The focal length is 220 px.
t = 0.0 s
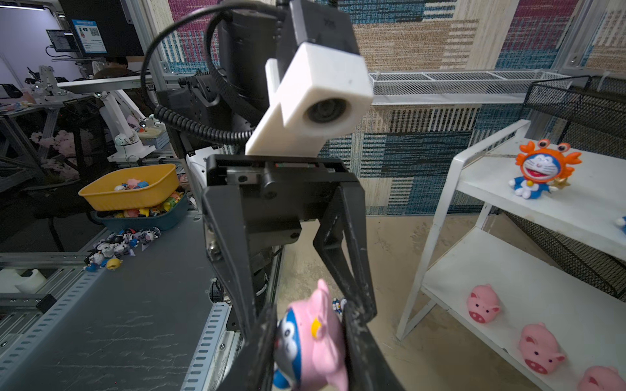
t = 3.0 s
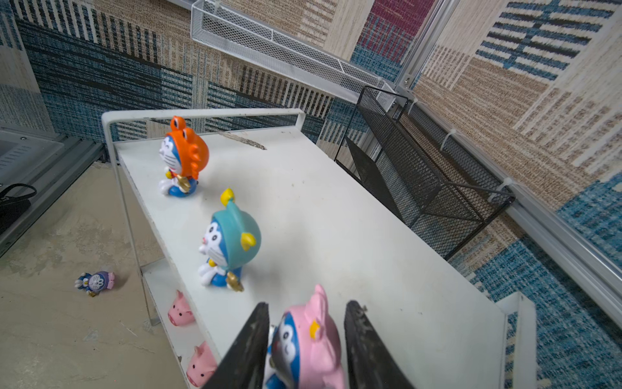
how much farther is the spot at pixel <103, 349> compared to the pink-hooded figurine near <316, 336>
approximately 255mm

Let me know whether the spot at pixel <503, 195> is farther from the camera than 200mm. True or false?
true

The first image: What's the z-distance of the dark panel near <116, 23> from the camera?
approximately 599mm

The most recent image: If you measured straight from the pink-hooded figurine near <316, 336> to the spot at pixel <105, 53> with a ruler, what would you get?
approximately 693mm

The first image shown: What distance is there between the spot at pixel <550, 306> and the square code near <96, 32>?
approximately 1080mm

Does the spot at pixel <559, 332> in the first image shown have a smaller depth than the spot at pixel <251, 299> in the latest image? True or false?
false

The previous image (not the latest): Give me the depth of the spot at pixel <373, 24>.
approximately 531mm

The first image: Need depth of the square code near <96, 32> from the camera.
approximately 579mm

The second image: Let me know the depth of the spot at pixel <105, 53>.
approximately 484mm

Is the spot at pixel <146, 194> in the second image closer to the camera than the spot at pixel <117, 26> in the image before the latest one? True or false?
true

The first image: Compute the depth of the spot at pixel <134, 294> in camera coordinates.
approximately 525mm

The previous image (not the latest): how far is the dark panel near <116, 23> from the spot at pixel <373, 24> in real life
approximately 685mm

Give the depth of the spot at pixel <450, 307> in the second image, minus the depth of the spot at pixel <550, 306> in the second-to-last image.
-128mm

